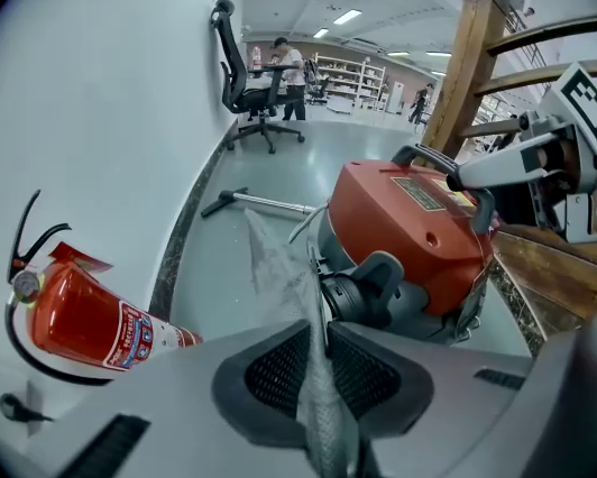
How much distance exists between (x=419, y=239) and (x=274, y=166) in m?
1.137

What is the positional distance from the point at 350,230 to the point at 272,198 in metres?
0.754

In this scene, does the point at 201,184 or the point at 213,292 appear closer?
the point at 213,292

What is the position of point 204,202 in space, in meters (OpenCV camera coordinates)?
(-0.492, -0.190, 0.832)

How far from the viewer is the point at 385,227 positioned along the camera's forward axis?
0.123 meters

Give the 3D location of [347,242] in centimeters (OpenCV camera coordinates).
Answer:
(5.0, 0.4, 16.9)

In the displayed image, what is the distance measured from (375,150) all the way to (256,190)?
4.163 ft

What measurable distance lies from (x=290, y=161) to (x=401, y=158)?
1106 millimetres

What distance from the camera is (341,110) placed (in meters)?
4.137

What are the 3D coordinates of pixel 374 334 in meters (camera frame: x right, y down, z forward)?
(0.037, 0.049, 0.073)

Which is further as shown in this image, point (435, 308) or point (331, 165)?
point (331, 165)

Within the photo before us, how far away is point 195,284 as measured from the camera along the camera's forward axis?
532 mm

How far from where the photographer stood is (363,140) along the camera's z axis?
5.341 feet

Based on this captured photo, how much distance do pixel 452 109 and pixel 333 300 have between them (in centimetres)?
98.5

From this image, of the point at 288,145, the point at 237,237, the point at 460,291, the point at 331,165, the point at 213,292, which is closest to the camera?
the point at 460,291

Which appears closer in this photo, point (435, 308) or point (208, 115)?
point (435, 308)

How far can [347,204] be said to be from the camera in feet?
0.544

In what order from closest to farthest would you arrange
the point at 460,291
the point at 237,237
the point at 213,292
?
the point at 460,291, the point at 213,292, the point at 237,237

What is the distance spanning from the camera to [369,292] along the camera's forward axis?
121 millimetres

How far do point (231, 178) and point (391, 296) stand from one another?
1.083 m

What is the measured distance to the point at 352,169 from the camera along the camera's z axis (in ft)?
0.542

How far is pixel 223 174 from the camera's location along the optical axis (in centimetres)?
102.9

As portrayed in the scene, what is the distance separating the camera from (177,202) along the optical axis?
0.627 m
